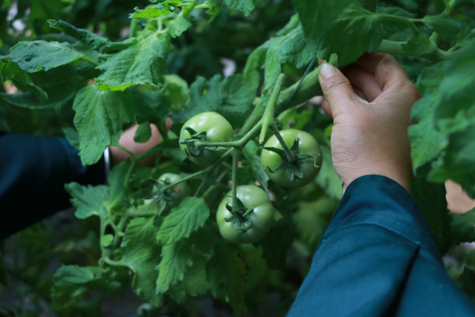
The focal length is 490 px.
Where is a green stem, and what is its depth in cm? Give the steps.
Location: (202, 171)
Edge pixels: (163, 190), (234, 149)
Apparent size = sqrt((234 - 163)^2 + (190 - 149)^2) = 82 px
Physical size ≈ 8.9 cm
Depth = focal length * physical size / apparent size = 490 * 8.9 / 82 = 53.2 cm
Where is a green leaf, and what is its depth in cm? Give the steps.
Location: (142, 257)
Edge pixels: (136, 218), (148, 301)
Apparent size = sqrt((148 - 136)^2 + (301 - 218)^2) = 84 px
Physical size ≈ 9.9 cm
Depth = focal length * physical size / apparent size = 490 * 9.9 / 84 = 57.8 cm
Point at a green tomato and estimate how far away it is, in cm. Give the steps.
Location: (303, 149)
Edge pixels: (266, 168), (319, 148)
Apparent size = sqrt((319 - 266)^2 + (168 - 148)^2) = 57 px
Physical size ≈ 6.1 cm
Depth = focal length * physical size / apparent size = 490 * 6.1 / 57 = 52.4 cm
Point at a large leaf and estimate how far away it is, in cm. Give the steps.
Location: (100, 119)
Edge pixels: (82, 162), (113, 91)
Apparent size = sqrt((113 - 82)^2 + (162 - 91)^2) = 77 px
Physical size ≈ 8.0 cm
Depth = focal length * physical size / apparent size = 490 * 8.0 / 77 = 50.9 cm
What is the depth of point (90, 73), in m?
0.553
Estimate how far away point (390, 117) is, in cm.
48.1
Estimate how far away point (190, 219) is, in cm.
51.3
